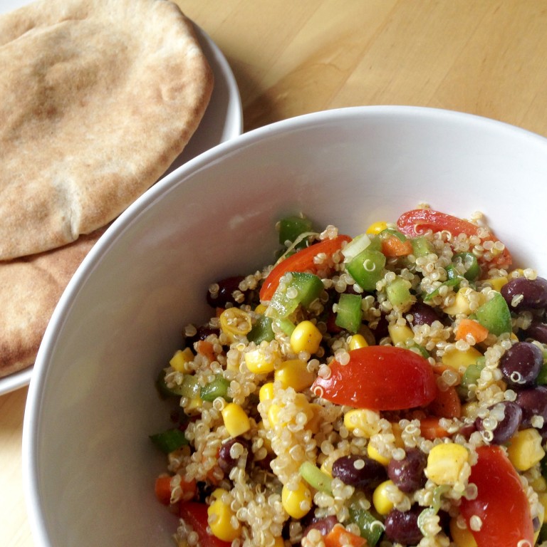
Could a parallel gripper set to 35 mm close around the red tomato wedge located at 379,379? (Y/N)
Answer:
Y
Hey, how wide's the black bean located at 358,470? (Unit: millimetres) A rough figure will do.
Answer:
Best guess: 7 mm.
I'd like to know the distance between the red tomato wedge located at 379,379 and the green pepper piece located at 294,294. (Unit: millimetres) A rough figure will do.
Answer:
Roughly 32 mm in a straight line.
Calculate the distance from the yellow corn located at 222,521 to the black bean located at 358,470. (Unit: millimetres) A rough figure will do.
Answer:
About 36 mm, straight-line.
